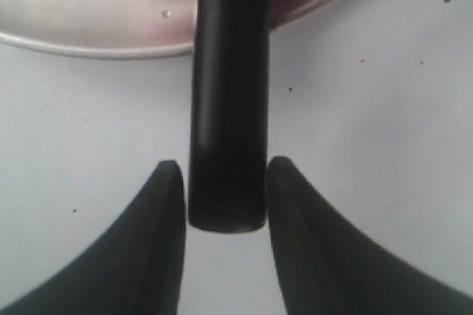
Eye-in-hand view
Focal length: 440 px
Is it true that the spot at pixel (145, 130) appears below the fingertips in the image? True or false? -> false
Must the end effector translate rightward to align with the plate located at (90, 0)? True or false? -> false
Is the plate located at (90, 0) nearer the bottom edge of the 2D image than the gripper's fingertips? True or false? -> false
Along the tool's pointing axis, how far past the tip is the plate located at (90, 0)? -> about 5.0 centimeters
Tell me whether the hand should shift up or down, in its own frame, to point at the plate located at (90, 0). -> up
